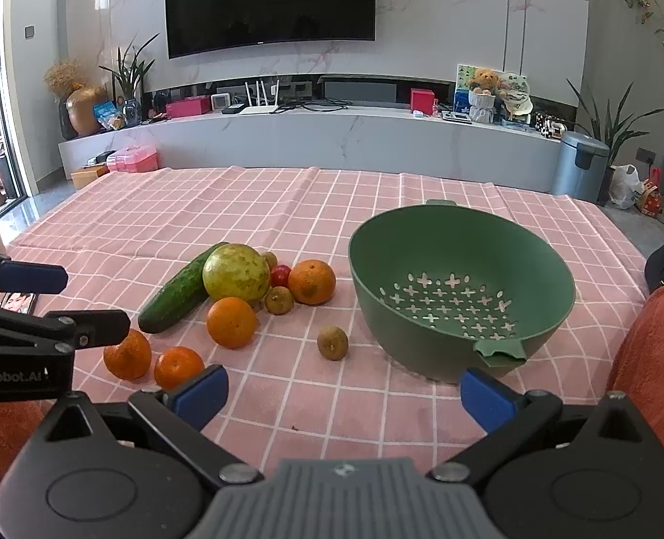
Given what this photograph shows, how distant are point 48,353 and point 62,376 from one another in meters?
0.011

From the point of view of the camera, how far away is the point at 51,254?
0.460 metres

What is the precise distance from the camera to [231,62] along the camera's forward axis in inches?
70.64

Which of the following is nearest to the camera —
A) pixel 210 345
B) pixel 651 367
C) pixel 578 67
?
pixel 651 367

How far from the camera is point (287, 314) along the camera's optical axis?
0.345 m

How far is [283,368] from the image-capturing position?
29.1 cm

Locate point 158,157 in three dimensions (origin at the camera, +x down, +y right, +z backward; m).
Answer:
(-0.683, -1.052, -1.941)

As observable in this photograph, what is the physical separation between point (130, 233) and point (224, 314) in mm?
318

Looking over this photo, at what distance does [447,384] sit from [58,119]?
3.132 metres

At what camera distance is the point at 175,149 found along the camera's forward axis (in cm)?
189.4

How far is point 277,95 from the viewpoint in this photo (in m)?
1.827

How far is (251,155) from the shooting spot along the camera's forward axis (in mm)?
1849

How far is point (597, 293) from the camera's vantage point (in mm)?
356

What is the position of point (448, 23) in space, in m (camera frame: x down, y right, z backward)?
(-1.276, 0.583, -1.473)

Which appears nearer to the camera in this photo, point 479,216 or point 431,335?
point 431,335

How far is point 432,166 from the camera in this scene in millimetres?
1710

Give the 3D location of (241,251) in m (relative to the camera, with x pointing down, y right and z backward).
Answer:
(-0.017, -0.084, -0.330)

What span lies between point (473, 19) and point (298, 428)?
78.15 inches

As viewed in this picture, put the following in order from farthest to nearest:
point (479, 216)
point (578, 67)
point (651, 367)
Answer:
point (578, 67) > point (479, 216) > point (651, 367)

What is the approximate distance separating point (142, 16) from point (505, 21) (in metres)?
2.118

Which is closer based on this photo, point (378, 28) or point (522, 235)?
point (522, 235)

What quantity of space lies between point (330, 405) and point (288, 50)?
1.969 metres

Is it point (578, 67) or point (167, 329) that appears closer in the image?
point (167, 329)
